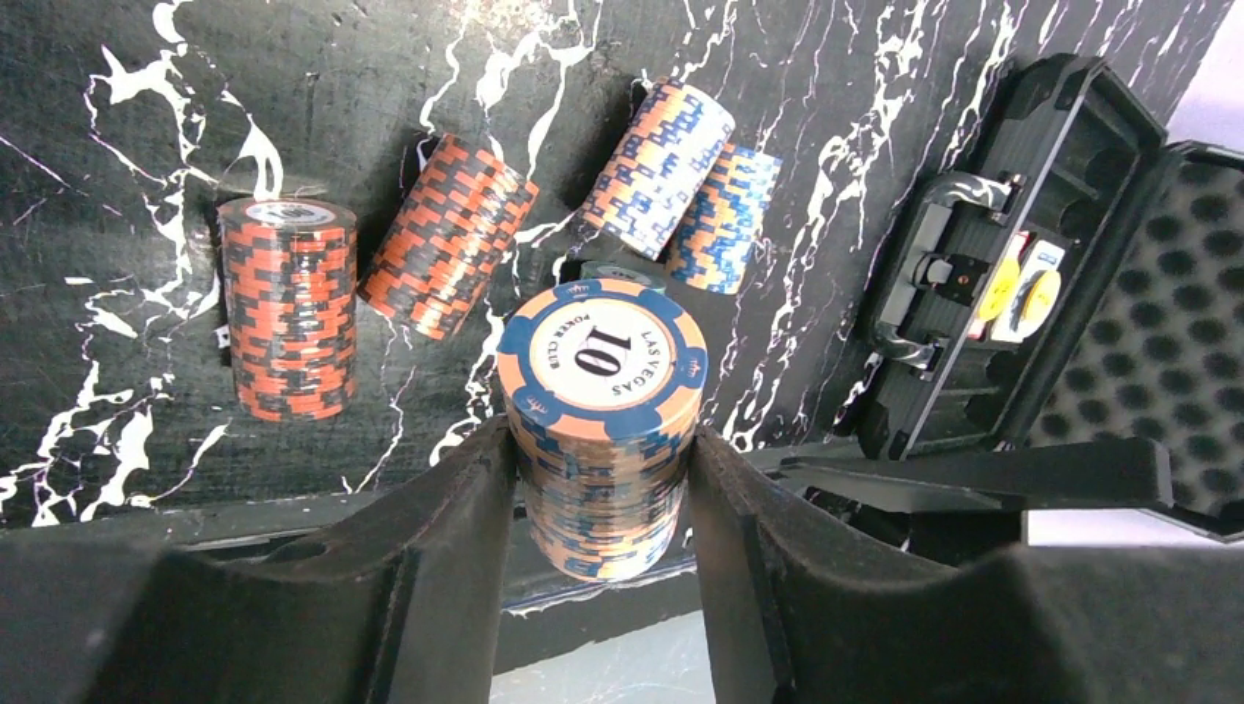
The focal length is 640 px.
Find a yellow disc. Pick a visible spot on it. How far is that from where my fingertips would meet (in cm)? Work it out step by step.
Where the fingertips would meet: pixel (600, 434), depth ≈ 14.9 cm
Yellow disc: pixel (1004, 286), depth ≈ 48.5 cm
Ahead = object depth - fingertip depth = 48.5 - 14.9 = 33.6 cm
Right of the fingertips ≈ 30.6 cm
Down from the fingertips ≈ -7.3 cm
Straight-line distance = sqrt(ahead^2 + right^2 + down^2) = sqrt(33.6^2 + 30.6^2 + (-7.3)^2) = 46.0 cm
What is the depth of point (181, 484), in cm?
23.8
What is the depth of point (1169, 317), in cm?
57.8
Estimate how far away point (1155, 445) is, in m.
0.204
